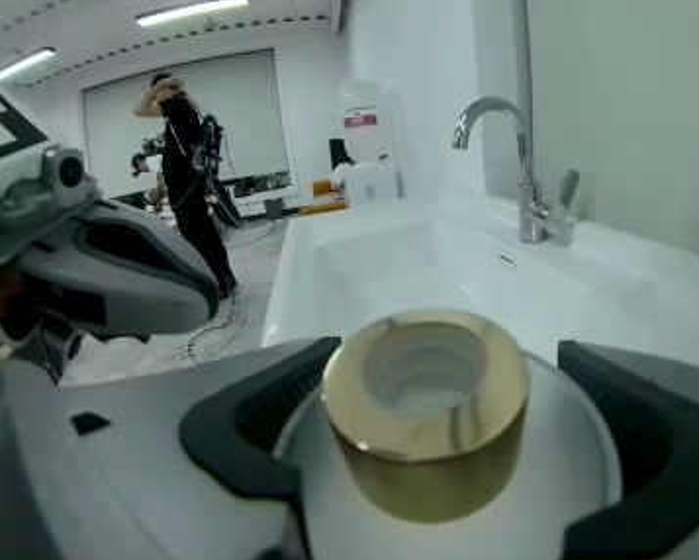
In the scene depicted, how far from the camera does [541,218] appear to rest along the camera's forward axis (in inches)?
15.92

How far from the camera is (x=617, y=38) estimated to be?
0.844 ft

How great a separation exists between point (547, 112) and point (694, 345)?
606mm

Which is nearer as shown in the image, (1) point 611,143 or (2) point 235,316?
(1) point 611,143

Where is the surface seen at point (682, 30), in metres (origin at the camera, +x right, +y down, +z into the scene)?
(0.462, -0.340, 0.144)

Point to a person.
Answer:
(185, 173)

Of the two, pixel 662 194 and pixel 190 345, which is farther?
pixel 190 345

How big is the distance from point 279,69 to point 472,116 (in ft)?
15.620

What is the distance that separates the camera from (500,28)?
48.6 centimetres

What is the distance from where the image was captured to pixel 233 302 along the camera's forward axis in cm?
257.8

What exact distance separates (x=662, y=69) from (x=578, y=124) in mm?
227

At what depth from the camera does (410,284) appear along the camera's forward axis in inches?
28.04

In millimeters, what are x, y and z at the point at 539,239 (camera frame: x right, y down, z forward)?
(329, -58, 447)

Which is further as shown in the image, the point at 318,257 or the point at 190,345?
the point at 190,345

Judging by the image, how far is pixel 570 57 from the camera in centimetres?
38.1

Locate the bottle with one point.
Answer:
[435, 506]

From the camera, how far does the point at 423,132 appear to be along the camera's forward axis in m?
1.061

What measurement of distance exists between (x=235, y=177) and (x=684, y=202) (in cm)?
535.0

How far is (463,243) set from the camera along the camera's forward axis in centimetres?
62.2
